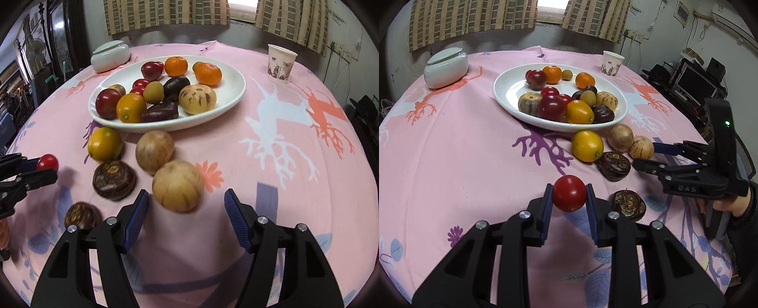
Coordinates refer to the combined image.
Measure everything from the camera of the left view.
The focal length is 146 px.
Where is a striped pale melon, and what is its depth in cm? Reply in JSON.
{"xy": [178, 186], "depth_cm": 10.0}
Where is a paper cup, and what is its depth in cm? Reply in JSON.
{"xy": [281, 63], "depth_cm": 21.9}
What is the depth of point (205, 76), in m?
0.209
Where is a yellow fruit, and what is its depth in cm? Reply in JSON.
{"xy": [104, 144], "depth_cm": 12.8}
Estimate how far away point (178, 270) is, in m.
0.087
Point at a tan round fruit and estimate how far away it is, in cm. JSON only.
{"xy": [154, 151], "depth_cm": 11.9}
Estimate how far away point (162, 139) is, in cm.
12.1
